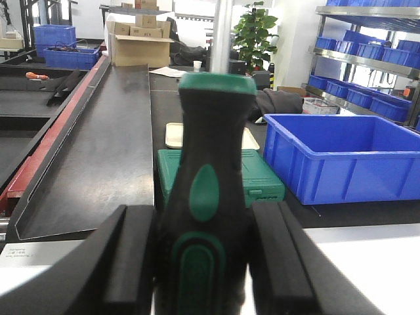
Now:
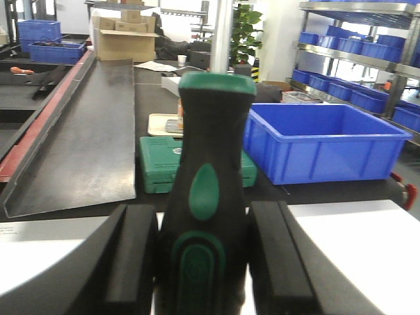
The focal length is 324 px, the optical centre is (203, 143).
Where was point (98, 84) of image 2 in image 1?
[114, 91]
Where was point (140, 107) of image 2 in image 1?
[157, 116]
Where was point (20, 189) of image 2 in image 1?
[33, 207]
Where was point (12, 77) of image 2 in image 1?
[27, 83]
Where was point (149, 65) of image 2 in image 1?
[165, 71]
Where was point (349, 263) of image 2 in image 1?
[392, 298]
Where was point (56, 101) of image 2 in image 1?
[71, 108]
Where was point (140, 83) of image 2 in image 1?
[155, 89]
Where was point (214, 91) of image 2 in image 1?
moved
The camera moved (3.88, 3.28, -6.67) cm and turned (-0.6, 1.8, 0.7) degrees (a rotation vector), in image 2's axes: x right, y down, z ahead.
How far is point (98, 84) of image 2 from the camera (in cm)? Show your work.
Same point in image 1: (114, 91)
Lens distortion: small
With the camera's turn undone = (114, 91) rotated by (0.6, -1.8, -0.7) degrees = (102, 88)
Shift in x = 102 - 98 = 4 px, too small to triangulate
Depth ≈ 189.2 cm
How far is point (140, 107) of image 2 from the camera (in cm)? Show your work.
Same point in image 1: (157, 116)
Lens distortion: small
With the camera's turn undone = (157, 116) rotated by (0.6, -1.8, -0.7) degrees = (146, 113)
Shift in x = 146 - 140 = 6 px, too small to triangulate
Depth ≈ 162.3 cm
